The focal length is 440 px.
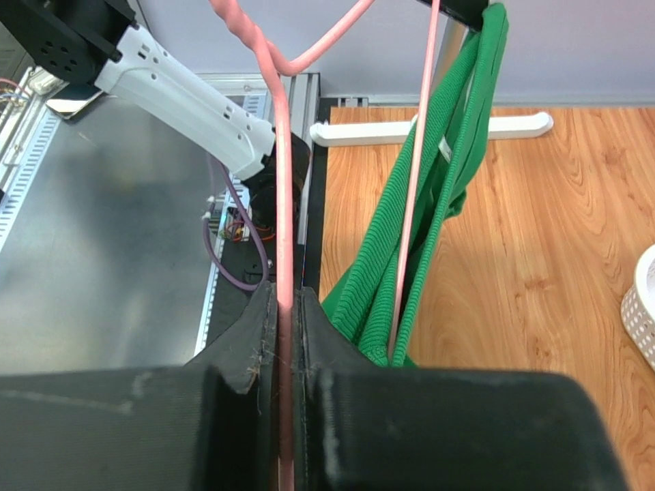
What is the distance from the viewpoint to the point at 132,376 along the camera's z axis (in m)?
0.033

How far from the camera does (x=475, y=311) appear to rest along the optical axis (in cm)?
58.2

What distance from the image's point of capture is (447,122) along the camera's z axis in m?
0.299

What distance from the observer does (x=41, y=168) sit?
0.710 m

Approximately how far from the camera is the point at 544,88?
80.0cm

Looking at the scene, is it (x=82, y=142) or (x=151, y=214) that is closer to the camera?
(x=151, y=214)

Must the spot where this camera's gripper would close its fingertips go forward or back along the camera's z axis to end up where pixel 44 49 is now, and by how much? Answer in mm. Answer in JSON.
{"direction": "forward", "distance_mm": 227}

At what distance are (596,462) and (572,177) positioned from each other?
0.744 metres

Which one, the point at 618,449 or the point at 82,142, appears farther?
the point at 82,142

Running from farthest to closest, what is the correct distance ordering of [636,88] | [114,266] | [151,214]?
[636,88] → [151,214] → [114,266]

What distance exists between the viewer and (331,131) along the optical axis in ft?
2.342

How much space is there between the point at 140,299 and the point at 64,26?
1.156ft

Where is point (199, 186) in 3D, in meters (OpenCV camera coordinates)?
(-0.205, -0.094, 0.686)

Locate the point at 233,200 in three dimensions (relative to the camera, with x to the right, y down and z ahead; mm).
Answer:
(-145, -69, 663)

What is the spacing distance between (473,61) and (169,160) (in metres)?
0.543

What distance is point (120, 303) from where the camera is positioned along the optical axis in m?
0.587

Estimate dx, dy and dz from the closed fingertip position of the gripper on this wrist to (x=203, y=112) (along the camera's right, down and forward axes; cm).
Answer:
(-11.9, -15.9, 31.1)

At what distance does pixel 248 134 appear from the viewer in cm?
49.2

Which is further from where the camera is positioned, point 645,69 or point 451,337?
point 645,69

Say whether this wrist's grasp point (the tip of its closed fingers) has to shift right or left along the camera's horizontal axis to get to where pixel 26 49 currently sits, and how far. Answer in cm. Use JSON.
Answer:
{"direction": "left", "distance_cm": 26.3}

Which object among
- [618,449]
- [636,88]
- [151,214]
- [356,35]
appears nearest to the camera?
[618,449]

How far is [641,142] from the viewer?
71.3cm

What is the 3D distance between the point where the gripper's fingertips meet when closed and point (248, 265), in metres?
0.473

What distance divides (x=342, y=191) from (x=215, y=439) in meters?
0.648

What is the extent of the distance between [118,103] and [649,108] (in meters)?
0.906

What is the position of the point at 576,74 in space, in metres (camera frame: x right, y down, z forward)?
(0.419, -0.289, 0.775)

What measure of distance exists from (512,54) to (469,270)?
38.9cm
